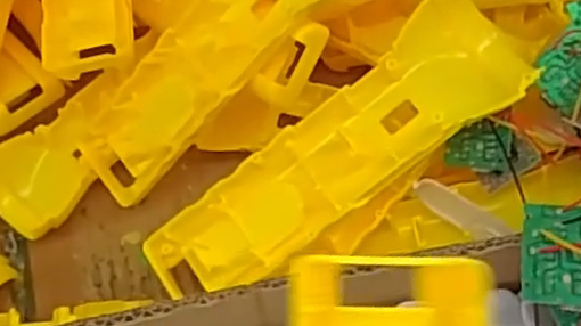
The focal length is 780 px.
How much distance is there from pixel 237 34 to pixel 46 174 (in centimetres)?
12.7

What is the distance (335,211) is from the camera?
0.301 meters

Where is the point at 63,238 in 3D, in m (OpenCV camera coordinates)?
(-0.112, 0.037, 0.384)

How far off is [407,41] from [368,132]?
0.039m

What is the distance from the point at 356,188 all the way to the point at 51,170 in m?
0.174

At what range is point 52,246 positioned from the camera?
38.2 centimetres

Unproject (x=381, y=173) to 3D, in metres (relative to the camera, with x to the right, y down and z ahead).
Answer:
(0.035, 0.004, 0.298)

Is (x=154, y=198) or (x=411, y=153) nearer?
(x=411, y=153)

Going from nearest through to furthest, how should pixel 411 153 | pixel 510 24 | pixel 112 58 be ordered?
pixel 411 153 < pixel 112 58 < pixel 510 24

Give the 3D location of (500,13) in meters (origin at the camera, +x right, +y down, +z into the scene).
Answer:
(0.110, -0.078, 0.403)

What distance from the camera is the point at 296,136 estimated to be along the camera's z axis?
1.024 feet

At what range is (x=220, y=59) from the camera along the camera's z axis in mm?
351

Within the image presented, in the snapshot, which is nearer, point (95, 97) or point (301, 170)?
point (301, 170)

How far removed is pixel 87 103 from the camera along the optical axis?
0.395 meters

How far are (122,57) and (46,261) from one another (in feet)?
0.348

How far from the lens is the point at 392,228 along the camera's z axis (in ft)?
1.102

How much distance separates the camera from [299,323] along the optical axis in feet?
0.557

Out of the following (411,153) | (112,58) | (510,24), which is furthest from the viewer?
(510,24)

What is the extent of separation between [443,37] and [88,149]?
18.2cm

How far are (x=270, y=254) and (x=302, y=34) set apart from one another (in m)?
0.098

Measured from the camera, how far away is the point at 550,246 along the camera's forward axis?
0.878ft

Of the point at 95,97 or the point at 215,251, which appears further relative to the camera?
the point at 95,97

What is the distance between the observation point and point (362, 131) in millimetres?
311
